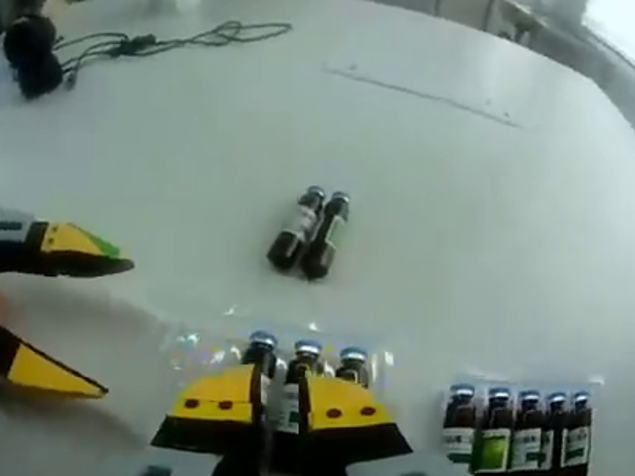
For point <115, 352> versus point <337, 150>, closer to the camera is point <115, 352>.
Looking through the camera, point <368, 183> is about twenty-seven centimetres away.
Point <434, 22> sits sixty-nine centimetres from the camera.
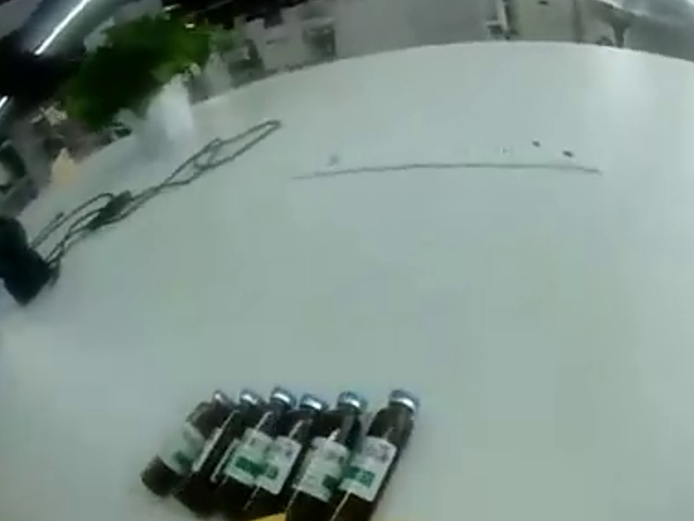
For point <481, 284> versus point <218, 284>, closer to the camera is point <481, 284>.
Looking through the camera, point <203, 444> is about seventeen centimetres away.
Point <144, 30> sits fifty-six centimetres from the camera.
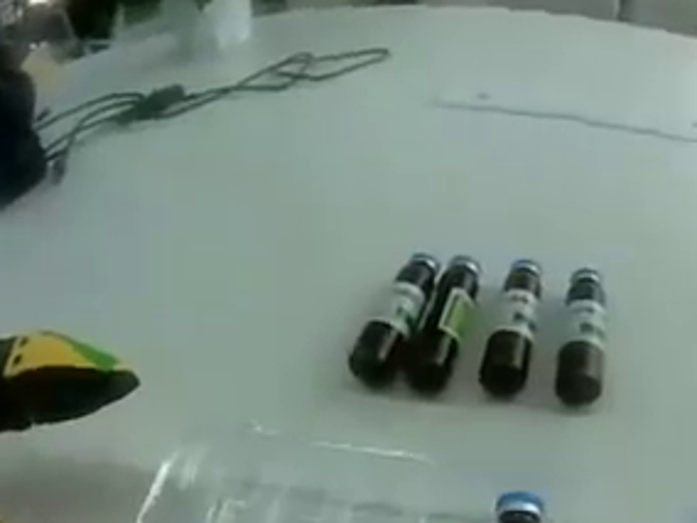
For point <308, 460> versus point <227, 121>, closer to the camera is point <308, 460>.
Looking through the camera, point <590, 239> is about twenty-six centimetres away.
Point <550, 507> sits fourteen centimetres from the camera.
